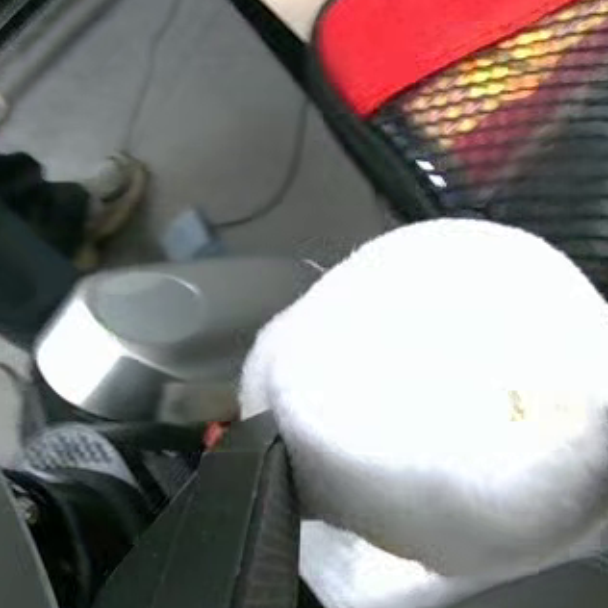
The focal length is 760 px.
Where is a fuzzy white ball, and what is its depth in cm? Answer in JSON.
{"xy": [443, 360], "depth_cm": 8.9}
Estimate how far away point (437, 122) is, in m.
0.18
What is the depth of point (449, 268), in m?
0.10
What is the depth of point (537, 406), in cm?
8.8
